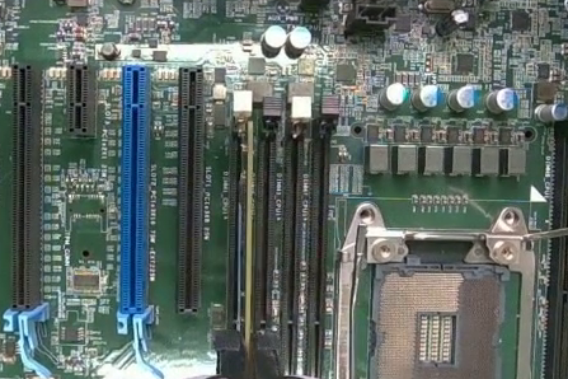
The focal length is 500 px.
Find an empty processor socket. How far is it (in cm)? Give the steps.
Pixel: (441, 327)
Endpoints: (376, 336), (515, 341)
Apparent size = sqrt((515 - 376)**2 + (341 - 336)**2) = 139 px
True size ~ 5.5 cm
Distance from the camera = focal length * true size / apparent size = 500 * 5.5 / 139 = 19.8 cm
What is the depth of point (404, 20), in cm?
18.9
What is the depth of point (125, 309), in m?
0.183
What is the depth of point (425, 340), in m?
0.192
